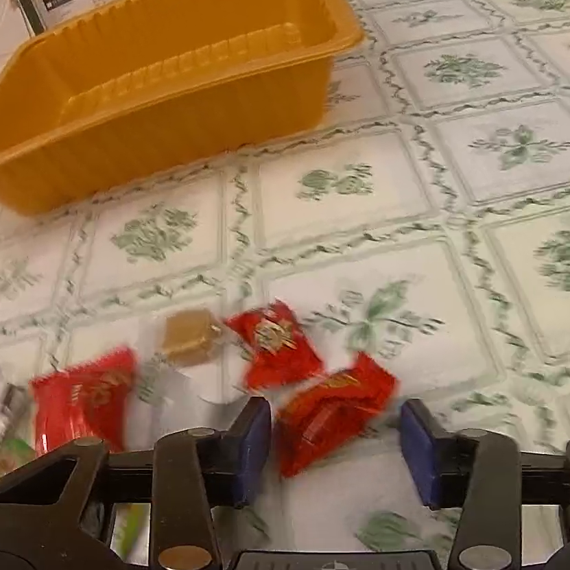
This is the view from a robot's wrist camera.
(1) gripper aperture needed for the bright red candy packet at (326,415)?
Solution: About 2.1 cm
(2) How long is the bright red candy packet at (326,415), measured along its longest visible side?
Solution: About 4.5 cm
(3) When you look at this picture and think about how far things are from the camera, which would you say is nearer, the bright red candy packet at (326,415) or the orange plastic tray?
Solution: The bright red candy packet
(4) What is the true 3D distance from the bright red candy packet at (326,415) to the orange plastic tray at (51,140)?
Solution: About 19.9 cm
